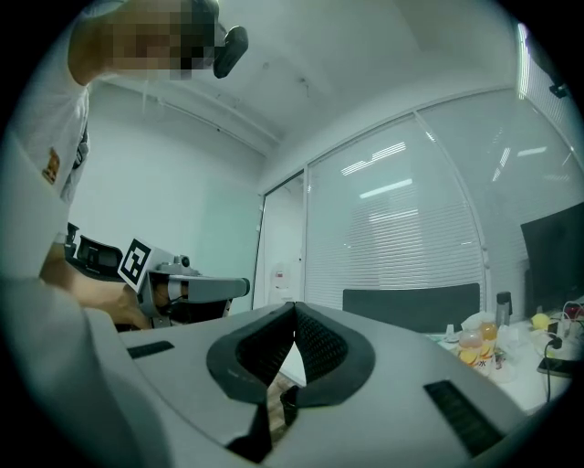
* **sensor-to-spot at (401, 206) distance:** 0.775 meters
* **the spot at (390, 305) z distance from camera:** 0.636 meters
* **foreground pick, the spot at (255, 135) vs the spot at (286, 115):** The spot at (286, 115)
